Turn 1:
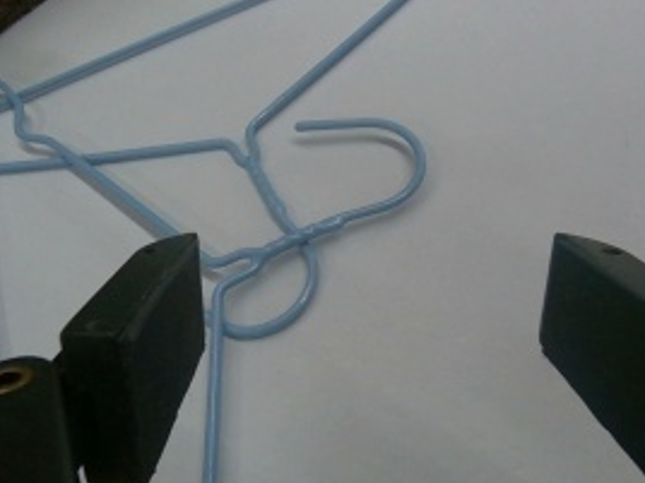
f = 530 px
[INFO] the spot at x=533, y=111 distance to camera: 228 mm
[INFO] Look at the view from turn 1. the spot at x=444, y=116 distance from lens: 236 mm
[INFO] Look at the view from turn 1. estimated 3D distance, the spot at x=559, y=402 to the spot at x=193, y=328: 128 mm
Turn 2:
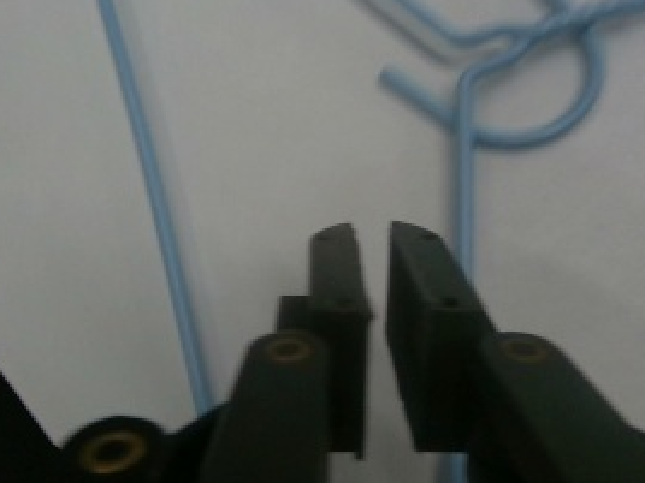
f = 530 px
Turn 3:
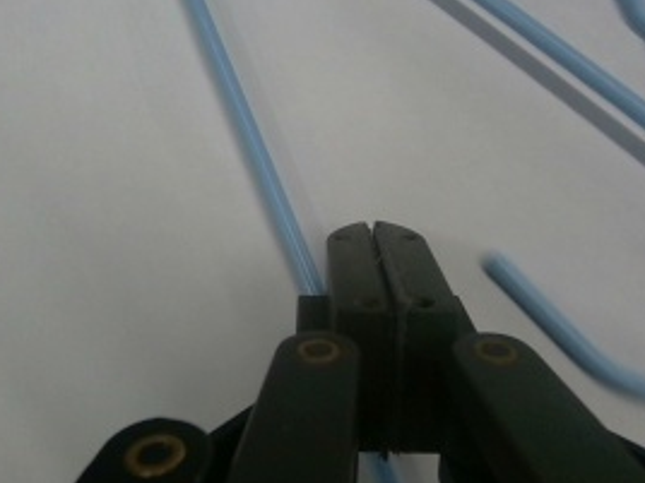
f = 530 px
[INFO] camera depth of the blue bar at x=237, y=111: 131 mm
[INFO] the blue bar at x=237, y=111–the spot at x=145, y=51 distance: 31 mm
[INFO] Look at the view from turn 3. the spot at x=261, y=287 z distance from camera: 120 mm
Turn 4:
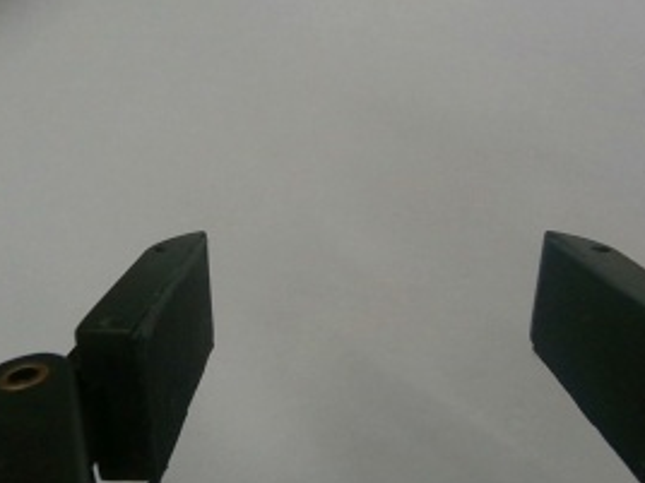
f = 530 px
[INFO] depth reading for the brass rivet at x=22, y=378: 67 mm
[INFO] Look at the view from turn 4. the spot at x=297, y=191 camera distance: 210 mm
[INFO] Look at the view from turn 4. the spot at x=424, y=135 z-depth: 213 mm
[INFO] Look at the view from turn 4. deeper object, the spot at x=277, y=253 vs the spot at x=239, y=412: the spot at x=277, y=253
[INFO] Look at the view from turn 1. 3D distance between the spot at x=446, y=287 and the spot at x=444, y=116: 86 mm
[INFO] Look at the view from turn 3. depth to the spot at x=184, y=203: 127 mm
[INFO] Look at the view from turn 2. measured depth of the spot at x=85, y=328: 152 mm
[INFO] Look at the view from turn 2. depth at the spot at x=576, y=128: 144 mm
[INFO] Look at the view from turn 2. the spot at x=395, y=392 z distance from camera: 133 mm
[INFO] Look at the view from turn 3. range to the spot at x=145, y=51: 137 mm
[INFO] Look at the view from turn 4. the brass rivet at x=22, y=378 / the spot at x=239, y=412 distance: 111 mm
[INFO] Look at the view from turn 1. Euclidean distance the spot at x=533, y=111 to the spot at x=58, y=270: 218 mm
